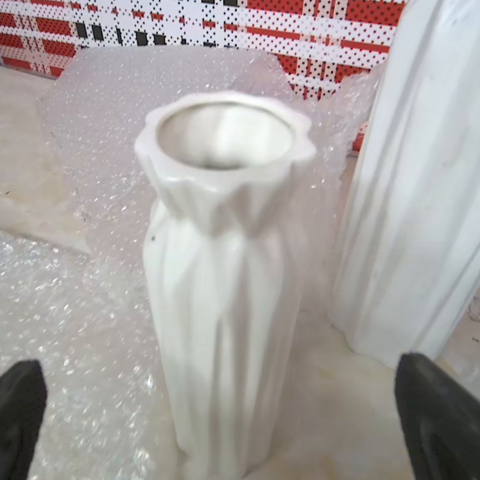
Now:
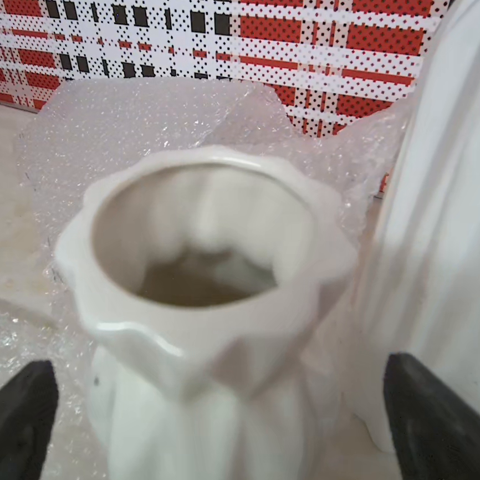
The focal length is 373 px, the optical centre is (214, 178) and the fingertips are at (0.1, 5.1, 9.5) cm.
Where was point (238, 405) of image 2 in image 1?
[244, 239]
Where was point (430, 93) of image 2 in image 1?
[394, 57]
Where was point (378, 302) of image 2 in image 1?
[355, 228]
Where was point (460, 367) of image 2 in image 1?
[413, 274]
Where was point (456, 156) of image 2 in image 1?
[409, 105]
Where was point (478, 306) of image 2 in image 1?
[424, 222]
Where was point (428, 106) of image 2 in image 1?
[393, 67]
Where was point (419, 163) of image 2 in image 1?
[386, 113]
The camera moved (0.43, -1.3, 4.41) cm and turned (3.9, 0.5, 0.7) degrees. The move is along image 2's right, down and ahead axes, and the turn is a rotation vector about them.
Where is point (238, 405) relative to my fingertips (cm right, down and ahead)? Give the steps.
Same point in image 1: (244, 239)
Lens distortion: small
Without the rotation = (244, 239) rotated by (-3.9, -0.5, -0.7) degrees = (242, 265)
Disparity in y = 265 - 405 = -140 px
Pixels from centre = 265 - 178 = 87 px
Depth = (focal length * move down - pixels from centre * move ahead) / disparity = (373 * (-1.3) - 87 * 4.41) / (-140) = (-484.9 - 383.67) / (-140) = -868.57 / (-140) = 6.2 cm
Right of the camera: about 0.4 cm
Down from the camera: about 3.5 cm
From the fingertips = (right, down, depth) - fingertips = (0.4, 3.5, 6.2) - (0.1, 5.1, 9.5) = (0.3, -1.6, -3.3) cm
Would closing now pinch that exact spot? no
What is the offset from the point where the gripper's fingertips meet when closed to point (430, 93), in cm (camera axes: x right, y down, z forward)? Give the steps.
Same point in image 1: (394, 57)
Lens distortion: small
Without the rotation = (394, 57) rotated by (-3.9, -0.5, -0.7) degrees = (385, 83)
Disparity in x = 385 - 430 = -45 px
Pixels from centre = 385 - 214 = 171 px
Depth = (focal length * move right - pixels from centre * move ahead) / disparity = (373 * 0.43 - 171 * 4.41) / (-45) = (160.39 - 754.11) / (-45) = -593.72 / (-45) = 13.2 cm
Right of the camera: about 7.7 cm
Down from the camera: about -2.8 cm
From the fingertips = (right, down, depth) - fingertips = (7.7, -2.8, 13.2) - (0.1, 5.1, 9.5) = (7.6, -7.9, 3.7) cm
Would closing now pinch that exact spot? no
